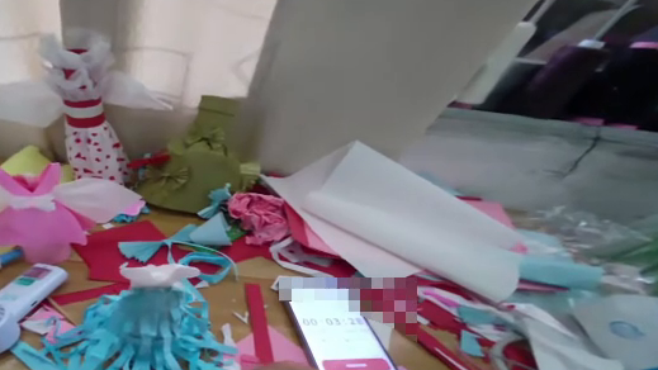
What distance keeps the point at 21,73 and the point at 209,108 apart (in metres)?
0.222

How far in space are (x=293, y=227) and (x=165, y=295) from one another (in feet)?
0.831

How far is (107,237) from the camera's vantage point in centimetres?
39.6

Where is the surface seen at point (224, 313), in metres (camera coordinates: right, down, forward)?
(-0.090, 0.162, 0.360)

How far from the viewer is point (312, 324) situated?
1.246 feet

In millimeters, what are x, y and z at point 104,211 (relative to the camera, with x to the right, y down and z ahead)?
(-213, 28, 357)

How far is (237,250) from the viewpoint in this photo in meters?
0.466

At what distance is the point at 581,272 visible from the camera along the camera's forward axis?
568mm

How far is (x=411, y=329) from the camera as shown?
430mm

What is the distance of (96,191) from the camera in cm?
32.8

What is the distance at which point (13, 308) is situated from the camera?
0.239 meters

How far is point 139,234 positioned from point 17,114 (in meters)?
0.233

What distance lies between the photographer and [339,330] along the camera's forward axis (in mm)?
383

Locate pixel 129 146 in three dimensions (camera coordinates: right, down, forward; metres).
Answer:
(-0.270, -0.082, 0.536)

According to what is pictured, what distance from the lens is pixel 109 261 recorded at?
14.41 inches

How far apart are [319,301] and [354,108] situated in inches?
12.49
